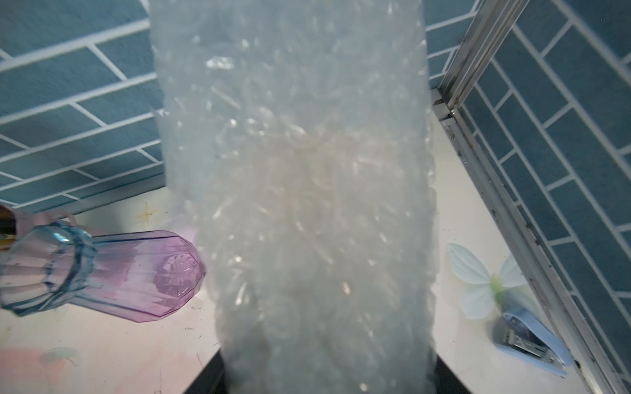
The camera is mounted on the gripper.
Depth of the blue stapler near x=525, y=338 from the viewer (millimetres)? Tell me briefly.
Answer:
The depth of the blue stapler near x=525, y=338 is 234 mm.
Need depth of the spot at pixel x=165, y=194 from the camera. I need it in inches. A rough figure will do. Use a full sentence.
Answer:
From the lens, the spot at pixel x=165, y=194 is about 13 in away.
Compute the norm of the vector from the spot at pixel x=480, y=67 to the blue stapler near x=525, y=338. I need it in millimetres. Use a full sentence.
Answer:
The segment joining the spot at pixel x=480, y=67 and the blue stapler near x=525, y=338 has a length of 339 mm.
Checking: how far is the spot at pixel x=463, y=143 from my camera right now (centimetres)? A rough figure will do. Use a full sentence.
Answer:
In this image, the depth of the spot at pixel x=463, y=143 is roughly 36 cm.
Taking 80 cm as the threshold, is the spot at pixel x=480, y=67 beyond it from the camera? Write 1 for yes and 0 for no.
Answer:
0
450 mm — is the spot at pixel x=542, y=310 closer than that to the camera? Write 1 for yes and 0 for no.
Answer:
1
